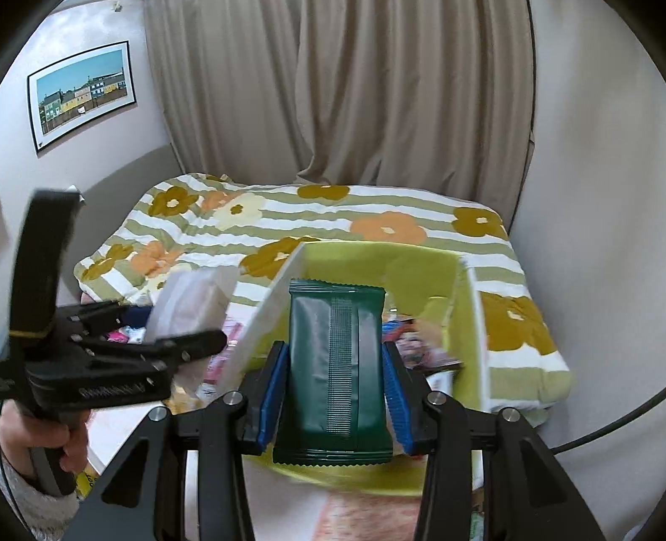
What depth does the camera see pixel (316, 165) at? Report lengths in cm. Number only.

136.8

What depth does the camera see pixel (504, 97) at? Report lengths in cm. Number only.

81.2

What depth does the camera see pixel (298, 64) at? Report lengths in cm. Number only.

92.8

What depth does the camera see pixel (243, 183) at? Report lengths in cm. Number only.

167.6

